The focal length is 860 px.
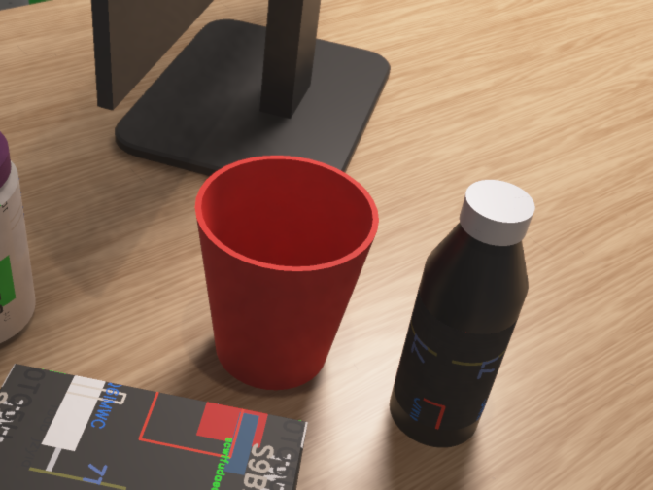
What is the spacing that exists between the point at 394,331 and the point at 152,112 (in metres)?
0.261

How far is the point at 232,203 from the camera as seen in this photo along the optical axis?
45.9 centimetres

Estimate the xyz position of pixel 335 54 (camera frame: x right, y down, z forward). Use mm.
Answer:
(8, -163, 741)

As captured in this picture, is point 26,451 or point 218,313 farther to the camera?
point 218,313

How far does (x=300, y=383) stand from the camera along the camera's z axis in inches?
18.51

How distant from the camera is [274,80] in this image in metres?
0.639

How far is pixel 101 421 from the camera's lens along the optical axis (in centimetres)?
35.8

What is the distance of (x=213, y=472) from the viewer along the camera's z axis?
13.65 inches

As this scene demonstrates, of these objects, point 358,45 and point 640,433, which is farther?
point 358,45

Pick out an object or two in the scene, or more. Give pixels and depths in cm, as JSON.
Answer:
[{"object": "cup", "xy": [282, 227], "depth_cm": 48.1}, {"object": "bottle", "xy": [463, 317], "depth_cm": 39.1}, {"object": "monitor", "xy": [223, 85], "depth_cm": 68.2}]

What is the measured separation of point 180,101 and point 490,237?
0.354 meters

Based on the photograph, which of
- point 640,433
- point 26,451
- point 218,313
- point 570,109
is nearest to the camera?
point 26,451

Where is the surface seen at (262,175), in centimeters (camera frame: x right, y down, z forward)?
(-3.4, -3.7, 46.1)

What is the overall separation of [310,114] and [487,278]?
1.037 ft

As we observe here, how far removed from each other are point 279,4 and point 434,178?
6.58 inches

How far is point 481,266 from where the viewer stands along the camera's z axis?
14.98 inches

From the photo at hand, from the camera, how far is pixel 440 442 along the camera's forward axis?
449 mm

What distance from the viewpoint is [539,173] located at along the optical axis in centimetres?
65.7
